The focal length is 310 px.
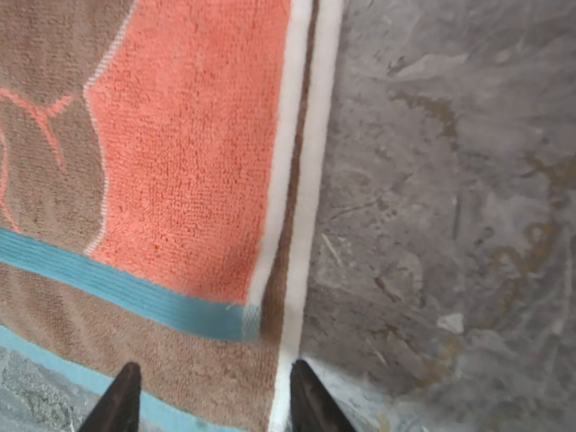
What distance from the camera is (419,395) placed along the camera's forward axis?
0.106 metres

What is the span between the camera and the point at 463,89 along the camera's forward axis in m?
0.087

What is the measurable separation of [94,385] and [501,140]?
173 mm

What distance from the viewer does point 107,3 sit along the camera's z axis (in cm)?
8.5

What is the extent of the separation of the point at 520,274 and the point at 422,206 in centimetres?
2.7

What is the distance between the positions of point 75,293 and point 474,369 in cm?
14.1

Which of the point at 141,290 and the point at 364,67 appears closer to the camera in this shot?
the point at 364,67

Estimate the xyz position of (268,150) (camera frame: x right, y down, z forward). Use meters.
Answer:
(-0.007, -0.018, 0.092)

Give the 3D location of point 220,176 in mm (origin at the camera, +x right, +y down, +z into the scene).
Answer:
(-22, -12, 94)

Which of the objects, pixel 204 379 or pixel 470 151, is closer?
pixel 470 151

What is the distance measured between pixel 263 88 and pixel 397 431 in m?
0.107

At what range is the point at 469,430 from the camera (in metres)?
0.106

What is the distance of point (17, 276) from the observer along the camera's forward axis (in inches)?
4.80

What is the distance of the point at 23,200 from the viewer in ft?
0.354

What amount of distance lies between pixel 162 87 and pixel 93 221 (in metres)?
0.055

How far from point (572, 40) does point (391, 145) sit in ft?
0.126

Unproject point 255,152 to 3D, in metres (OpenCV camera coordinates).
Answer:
(-0.011, -0.018, 0.092)

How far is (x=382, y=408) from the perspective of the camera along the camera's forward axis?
0.360 ft

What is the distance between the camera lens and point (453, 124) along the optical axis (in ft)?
0.291

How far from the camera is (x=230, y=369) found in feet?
0.372
